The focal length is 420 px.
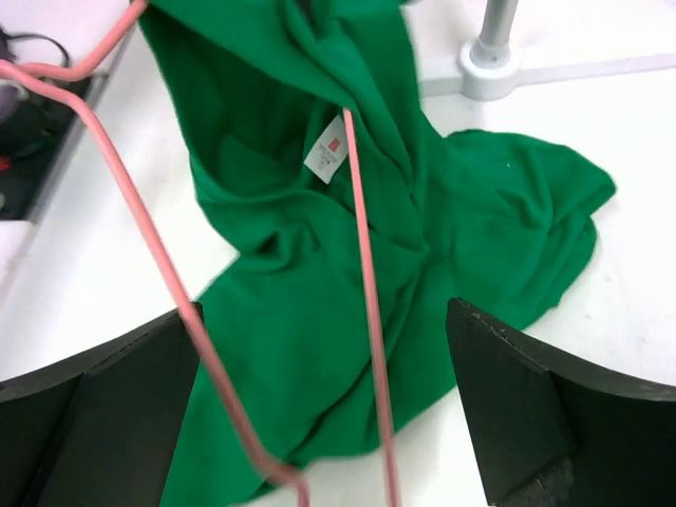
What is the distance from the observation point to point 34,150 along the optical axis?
0.423 metres

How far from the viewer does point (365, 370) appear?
0.861ft

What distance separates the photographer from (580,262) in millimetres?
284

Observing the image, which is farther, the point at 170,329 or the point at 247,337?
the point at 247,337

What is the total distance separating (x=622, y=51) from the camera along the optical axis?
37.3cm

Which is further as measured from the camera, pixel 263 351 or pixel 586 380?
pixel 263 351

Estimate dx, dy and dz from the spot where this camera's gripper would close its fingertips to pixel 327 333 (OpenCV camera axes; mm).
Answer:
(-2, 28, 109)

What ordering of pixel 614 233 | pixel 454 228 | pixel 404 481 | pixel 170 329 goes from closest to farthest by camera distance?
pixel 170 329 → pixel 404 481 → pixel 454 228 → pixel 614 233

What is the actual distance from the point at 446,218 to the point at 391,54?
0.375 feet

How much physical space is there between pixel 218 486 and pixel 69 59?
0.530 m

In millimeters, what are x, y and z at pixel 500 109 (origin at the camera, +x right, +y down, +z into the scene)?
(148, -136, 383)

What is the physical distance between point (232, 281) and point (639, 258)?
29.3cm

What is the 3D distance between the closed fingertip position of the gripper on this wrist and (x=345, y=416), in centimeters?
12.3

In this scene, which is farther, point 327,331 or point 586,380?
point 327,331

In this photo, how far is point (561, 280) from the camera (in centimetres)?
27.9

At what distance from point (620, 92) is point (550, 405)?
1.336 ft

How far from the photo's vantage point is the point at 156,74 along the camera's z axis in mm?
476

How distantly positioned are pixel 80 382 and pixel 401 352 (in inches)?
8.33

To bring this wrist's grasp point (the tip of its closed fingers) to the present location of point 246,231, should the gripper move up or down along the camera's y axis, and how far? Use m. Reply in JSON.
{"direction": "up", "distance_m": 0.036}

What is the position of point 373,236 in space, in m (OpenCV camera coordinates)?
(0.023, -0.014, 0.286)

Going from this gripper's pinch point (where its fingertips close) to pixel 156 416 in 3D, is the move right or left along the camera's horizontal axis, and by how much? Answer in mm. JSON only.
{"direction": "left", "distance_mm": 44}

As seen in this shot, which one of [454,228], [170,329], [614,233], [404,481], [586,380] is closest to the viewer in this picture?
[586,380]

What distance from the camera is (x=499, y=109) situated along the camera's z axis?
38.3cm

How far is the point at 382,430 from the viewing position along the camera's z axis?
0.249m

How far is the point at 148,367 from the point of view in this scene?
0.106 metres

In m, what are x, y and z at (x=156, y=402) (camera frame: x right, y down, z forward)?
(-0.049, 0.039, 0.111)
